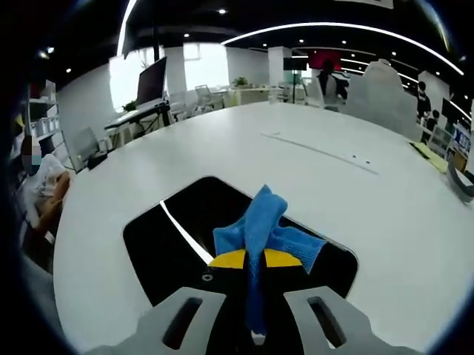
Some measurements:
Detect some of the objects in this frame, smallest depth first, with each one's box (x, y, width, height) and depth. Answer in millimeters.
black monitor: [136, 57, 31, 49]; 567 mm
white office chair: [305, 79, 20, 29]; 1619 mm
green potted plant: [122, 101, 14, 11]; 1847 mm
black monitor: [284, 58, 23, 12]; 2796 mm
green potted plant: [233, 77, 17, 11]; 3503 mm
gray office chair: [195, 85, 29, 26]; 3533 mm

